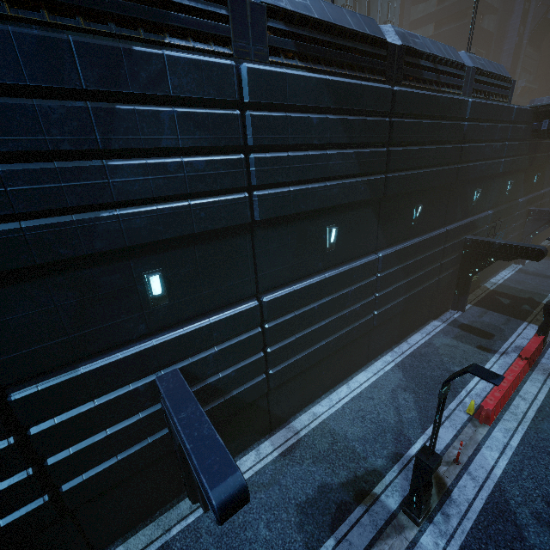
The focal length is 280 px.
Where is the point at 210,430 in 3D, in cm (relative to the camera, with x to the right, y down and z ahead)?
(-129, 309, 545)

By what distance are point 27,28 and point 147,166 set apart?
7.93 feet

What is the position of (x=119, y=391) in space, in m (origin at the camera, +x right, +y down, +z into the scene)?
(-3.74, 2.79, 6.59)

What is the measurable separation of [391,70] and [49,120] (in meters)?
10.4

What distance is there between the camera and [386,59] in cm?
939

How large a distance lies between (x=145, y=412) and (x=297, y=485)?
5581mm

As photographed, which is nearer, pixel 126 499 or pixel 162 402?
pixel 162 402

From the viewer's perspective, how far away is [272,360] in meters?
9.41

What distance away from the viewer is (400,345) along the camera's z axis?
600 inches

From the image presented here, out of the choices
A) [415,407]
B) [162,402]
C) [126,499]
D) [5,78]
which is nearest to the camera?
[5,78]

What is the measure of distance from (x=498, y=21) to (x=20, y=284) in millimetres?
63409

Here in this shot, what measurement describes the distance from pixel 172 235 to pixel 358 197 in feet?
21.7

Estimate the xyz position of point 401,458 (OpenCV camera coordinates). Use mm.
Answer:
(4411, 6385, 9570)

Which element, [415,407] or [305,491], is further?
[415,407]

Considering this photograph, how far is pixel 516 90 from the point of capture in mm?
42719

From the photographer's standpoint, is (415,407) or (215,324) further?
(415,407)

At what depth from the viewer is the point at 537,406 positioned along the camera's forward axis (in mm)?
11109

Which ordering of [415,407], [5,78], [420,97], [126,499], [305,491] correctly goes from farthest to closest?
[415,407], [420,97], [305,491], [126,499], [5,78]

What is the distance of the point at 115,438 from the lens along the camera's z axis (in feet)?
22.3

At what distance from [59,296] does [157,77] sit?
15.5 feet

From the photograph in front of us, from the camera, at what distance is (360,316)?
11969 mm

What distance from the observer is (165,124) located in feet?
18.4

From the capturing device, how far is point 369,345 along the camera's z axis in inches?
534
